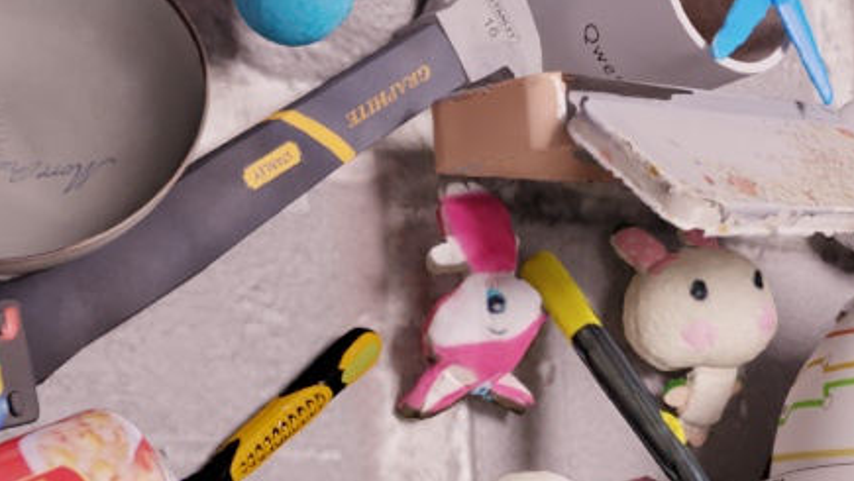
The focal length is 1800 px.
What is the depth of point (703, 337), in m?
0.811
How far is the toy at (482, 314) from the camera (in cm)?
75.1
